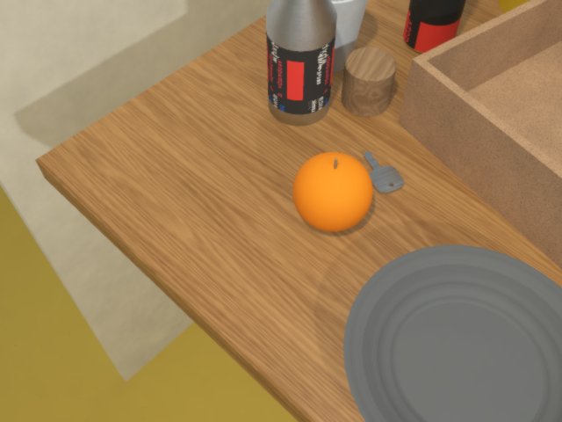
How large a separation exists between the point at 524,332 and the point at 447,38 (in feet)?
1.02

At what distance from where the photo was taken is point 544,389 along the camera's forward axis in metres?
0.39

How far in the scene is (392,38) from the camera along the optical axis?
0.62 meters

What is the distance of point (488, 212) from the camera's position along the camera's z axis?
1.577 ft

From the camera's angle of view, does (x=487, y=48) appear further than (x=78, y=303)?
No

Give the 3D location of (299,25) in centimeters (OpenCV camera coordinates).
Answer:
(1.4, -14.6, 45.5)

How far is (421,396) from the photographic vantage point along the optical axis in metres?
0.39

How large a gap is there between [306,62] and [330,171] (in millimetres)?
107

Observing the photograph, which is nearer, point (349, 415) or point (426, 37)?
point (349, 415)

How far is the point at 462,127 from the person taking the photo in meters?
0.47

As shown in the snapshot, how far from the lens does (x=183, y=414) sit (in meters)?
1.23

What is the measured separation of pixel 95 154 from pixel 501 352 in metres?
0.37

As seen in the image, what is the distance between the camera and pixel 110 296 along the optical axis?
1027mm

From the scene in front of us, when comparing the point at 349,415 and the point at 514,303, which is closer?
the point at 349,415

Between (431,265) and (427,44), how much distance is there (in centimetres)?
26.3

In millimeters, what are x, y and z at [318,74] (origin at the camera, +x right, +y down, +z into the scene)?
(32, -117, 495)

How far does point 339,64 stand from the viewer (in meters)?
0.58

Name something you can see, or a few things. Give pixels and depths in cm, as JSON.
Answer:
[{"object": "cylinder", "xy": [368, 81], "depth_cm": 51.0}]
